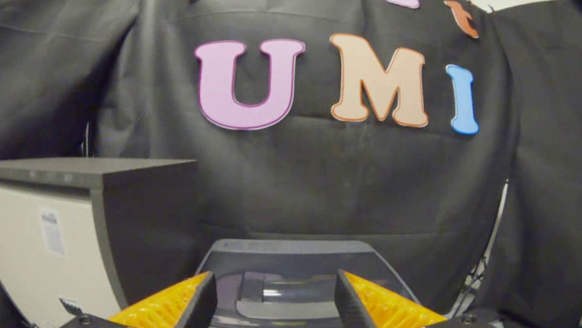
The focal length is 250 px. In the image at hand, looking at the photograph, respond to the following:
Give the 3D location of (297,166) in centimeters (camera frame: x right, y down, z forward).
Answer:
(1.2, 0.5, 47.4)

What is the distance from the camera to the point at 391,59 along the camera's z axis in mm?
471

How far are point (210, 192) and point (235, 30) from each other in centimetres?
39.6

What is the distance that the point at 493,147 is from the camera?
0.48 metres

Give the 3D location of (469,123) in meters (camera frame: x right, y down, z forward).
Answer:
(0.430, -0.121, 0.485)

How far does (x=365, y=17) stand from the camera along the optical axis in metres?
0.47

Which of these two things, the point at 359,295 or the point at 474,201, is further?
the point at 474,201

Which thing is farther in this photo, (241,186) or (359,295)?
(241,186)

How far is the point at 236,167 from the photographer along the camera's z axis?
1.543 feet

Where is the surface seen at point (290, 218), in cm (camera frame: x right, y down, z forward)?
(0.0, 12.3, 47.8)

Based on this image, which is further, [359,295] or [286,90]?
[286,90]

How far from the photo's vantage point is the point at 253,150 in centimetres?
47.1

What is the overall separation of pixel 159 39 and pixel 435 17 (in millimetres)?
706

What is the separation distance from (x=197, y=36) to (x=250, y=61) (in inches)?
5.91

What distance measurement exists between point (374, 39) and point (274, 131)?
0.33 m

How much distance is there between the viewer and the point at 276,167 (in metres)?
0.47

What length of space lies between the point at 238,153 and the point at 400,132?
0.33 metres

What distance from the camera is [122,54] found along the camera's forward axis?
0.44 meters

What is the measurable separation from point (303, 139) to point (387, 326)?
0.42m

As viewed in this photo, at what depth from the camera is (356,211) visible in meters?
0.48

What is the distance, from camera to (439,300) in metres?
0.51
